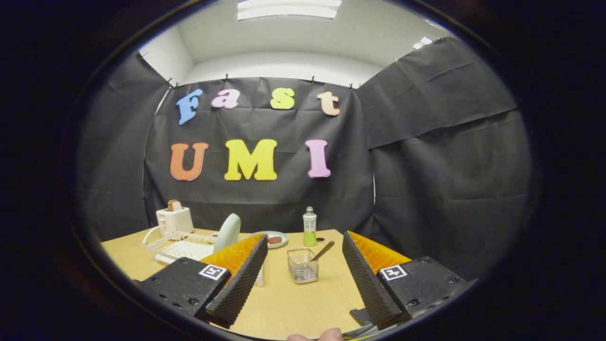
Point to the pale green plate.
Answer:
[228, 232]

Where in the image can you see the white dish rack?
(176,245)

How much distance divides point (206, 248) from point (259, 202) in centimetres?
51.3

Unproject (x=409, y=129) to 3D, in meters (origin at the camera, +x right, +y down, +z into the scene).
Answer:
(0.637, -0.317, 0.753)

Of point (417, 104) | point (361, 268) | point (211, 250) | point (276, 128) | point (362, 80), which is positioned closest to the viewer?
point (361, 268)

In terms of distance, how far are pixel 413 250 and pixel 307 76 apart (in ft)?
6.128

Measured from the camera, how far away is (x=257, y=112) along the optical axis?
1.020 m

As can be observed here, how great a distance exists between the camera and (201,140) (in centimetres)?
87.6

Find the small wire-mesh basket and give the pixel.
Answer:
(302,266)

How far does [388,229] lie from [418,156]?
61.3 cm

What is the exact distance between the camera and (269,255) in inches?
20.49

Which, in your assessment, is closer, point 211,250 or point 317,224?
point 211,250

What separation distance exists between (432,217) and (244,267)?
0.903 metres

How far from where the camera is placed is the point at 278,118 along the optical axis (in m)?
1.059

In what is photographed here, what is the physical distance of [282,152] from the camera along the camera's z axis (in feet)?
3.368

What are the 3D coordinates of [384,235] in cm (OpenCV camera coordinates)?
(57.1, 52.2, 94.4)

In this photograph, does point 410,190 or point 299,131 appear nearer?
point 410,190

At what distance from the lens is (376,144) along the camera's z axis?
1.083 m

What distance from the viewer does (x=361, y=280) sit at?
77 mm

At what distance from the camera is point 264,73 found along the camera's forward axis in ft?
3.619
